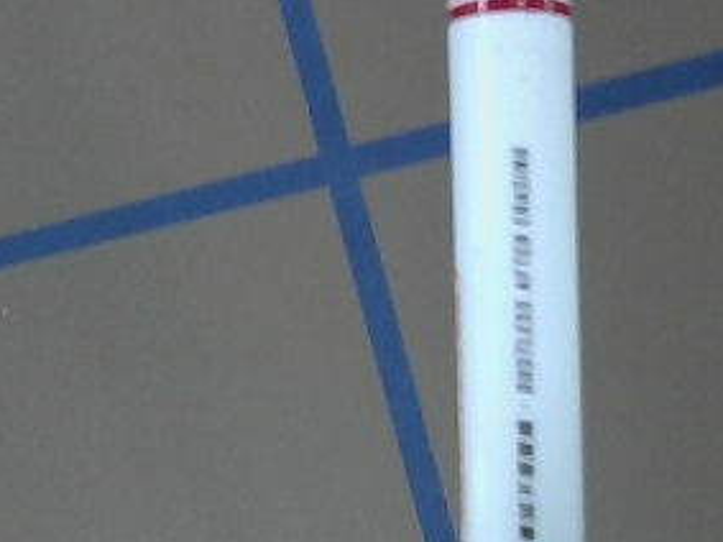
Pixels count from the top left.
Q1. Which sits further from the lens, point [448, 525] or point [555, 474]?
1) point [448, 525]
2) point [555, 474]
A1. 1)

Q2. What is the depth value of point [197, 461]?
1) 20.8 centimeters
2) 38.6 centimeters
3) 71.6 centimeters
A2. 2)

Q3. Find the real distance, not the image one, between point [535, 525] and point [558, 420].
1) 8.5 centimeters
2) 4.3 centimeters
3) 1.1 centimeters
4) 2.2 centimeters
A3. 3)

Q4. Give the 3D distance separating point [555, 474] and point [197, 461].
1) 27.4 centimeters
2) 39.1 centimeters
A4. 1)

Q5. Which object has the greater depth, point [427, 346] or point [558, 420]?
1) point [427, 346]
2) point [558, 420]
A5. 1)

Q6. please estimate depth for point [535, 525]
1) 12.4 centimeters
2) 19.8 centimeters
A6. 1)

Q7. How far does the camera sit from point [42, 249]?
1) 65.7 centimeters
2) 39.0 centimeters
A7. 2)

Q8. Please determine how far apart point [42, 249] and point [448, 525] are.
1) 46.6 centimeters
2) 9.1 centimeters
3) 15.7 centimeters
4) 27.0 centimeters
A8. 3)

